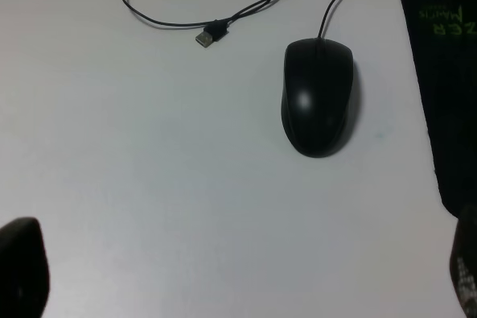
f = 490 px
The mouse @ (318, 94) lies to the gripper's right.
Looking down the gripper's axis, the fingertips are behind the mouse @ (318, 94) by 9.9in.
